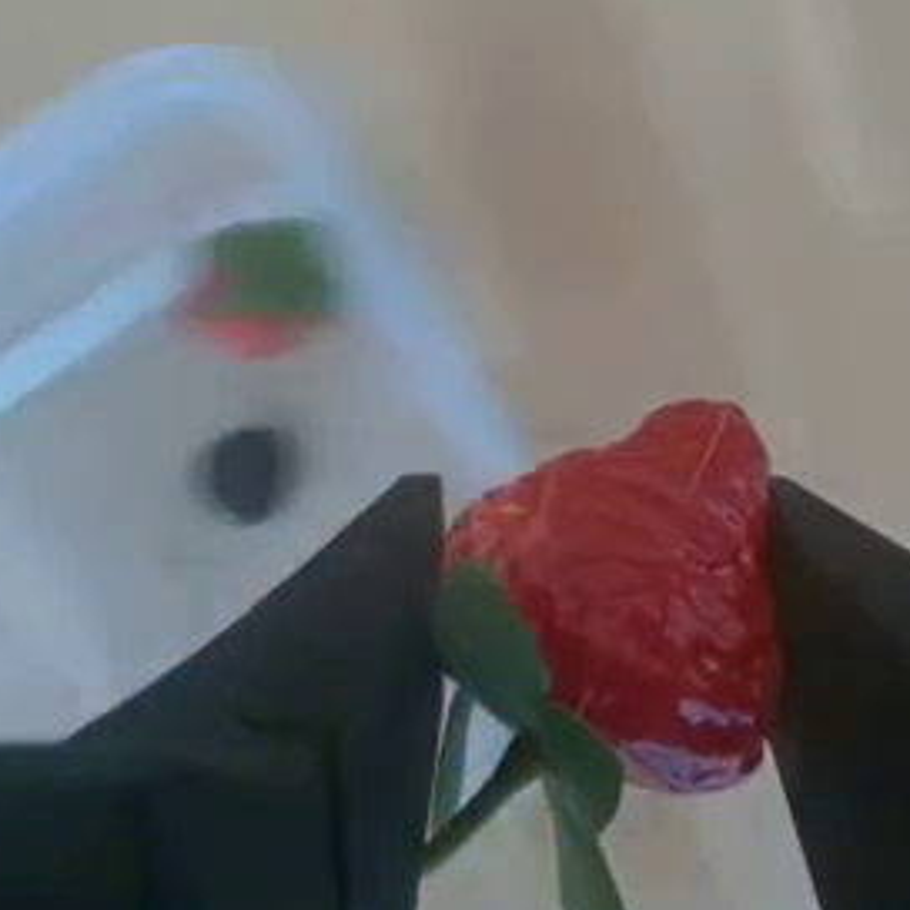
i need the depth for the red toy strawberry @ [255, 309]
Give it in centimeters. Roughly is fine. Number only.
28
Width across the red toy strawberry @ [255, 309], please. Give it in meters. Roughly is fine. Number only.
0.04
